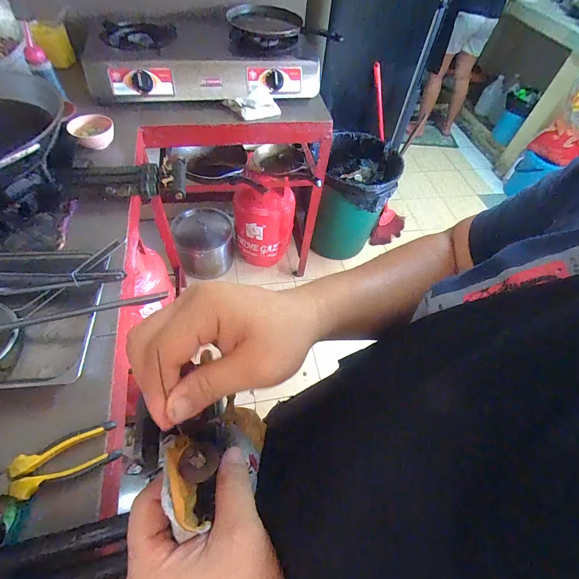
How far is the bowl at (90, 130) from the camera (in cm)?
91.4
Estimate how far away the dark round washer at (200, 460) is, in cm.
22.6
